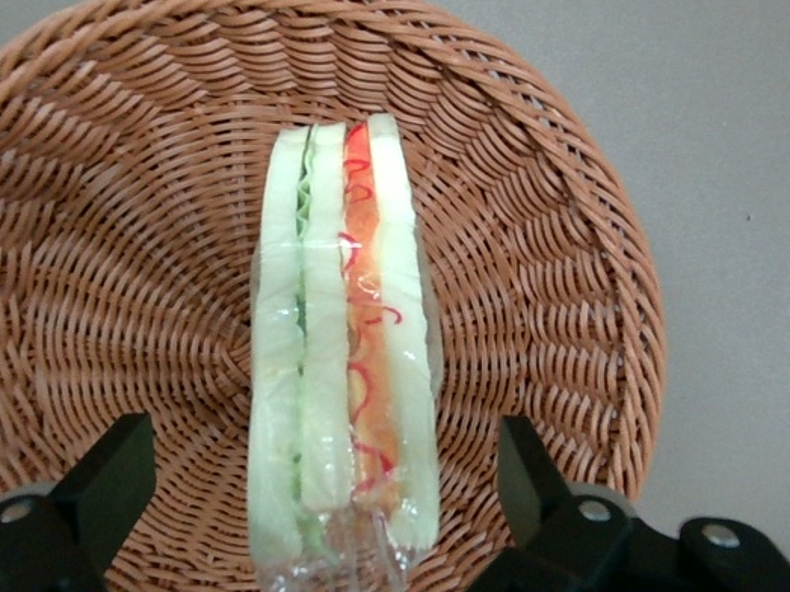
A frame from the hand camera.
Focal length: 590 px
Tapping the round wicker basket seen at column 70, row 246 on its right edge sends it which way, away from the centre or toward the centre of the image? Away from the centre
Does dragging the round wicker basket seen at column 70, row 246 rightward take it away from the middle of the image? No
